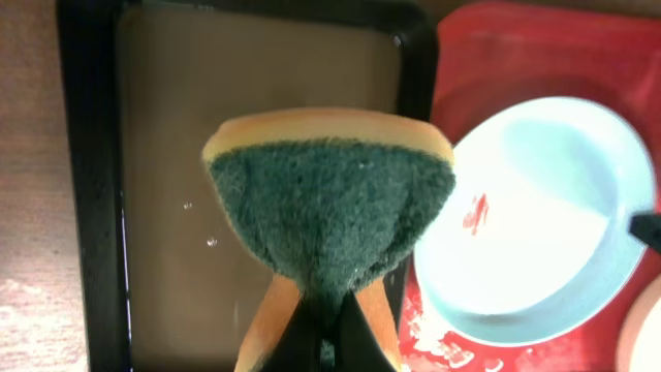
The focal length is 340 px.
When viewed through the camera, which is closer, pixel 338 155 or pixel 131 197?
pixel 338 155

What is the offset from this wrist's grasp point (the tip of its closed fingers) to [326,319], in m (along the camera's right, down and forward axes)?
(0.000, -0.003, -0.018)

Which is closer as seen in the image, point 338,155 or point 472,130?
point 338,155

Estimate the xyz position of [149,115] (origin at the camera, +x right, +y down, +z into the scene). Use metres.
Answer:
(-0.111, -0.044, 0.203)

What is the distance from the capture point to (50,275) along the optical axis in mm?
219

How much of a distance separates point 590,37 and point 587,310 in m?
0.207

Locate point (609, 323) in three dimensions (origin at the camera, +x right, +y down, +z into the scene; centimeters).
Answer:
(24.5, 12.1, 29.2)

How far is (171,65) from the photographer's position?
0.199m

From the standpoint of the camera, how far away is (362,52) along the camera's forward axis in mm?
212

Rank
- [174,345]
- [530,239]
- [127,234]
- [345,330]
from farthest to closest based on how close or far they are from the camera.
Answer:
[530,239] > [174,345] > [127,234] > [345,330]

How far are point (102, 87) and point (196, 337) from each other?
0.176 m

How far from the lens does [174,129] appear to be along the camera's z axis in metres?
0.207

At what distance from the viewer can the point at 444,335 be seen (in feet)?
0.888

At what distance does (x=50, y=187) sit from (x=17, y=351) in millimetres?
120

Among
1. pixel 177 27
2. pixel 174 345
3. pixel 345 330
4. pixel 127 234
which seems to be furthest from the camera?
pixel 174 345

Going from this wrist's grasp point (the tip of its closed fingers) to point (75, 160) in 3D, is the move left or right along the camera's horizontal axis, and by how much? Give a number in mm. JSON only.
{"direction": "left", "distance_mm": 129}

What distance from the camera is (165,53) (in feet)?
0.646

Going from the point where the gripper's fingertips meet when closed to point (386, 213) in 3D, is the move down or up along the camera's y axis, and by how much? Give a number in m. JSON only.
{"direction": "up", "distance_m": 0.027}

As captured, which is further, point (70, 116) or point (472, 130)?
point (472, 130)

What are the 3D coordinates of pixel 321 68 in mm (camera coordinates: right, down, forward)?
(-6, -74, 211)

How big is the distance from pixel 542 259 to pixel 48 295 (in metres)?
0.362

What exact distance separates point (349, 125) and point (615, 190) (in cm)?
28.5

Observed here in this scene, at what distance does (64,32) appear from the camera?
0.155 meters

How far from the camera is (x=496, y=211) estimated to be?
0.250 meters

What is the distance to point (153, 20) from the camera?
19.2 cm

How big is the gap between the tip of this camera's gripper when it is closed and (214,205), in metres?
0.149

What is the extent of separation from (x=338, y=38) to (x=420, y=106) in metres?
0.067
